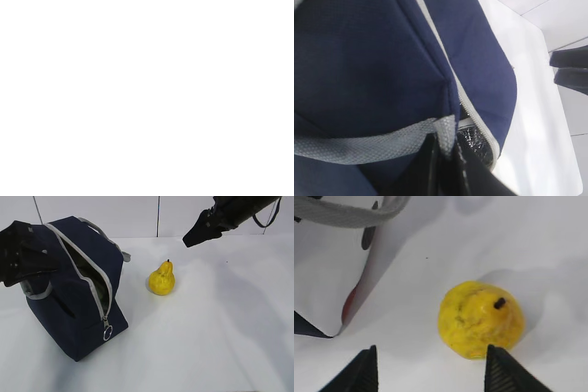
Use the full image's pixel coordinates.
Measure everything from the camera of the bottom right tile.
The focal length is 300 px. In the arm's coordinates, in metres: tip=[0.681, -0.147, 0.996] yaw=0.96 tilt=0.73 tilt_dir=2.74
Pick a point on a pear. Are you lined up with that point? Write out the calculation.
Pear: at (479, 320)
Where the gripper would land if lowered straight down: (460, 381)
Error right in the image ≈ 0.021 m
Error up in the image ≈ 0.042 m
Image right, in the arm's axes = (cos(yaw), sin(yaw)) = (cos(0.96), sin(0.96)) = (0.574, 0.819)
Image up, in the arm's axes = (-sin(yaw), cos(yaw)) = (-0.819, 0.574)
Move = error right × image right + error up × image up = 0.021 × (0.574, 0.819) + 0.042 × (-0.819, 0.574) = (-0.022, 0.041) m
Target = tip + move = (0.681, -0.147) + (-0.022, 0.041) = (0.659, -0.106) m
Distance to move = √((-0.022)² + 0.041²) = 0.047 m
Lined up (within 0.02 m)? 0.047 ≥ 0.02, so no
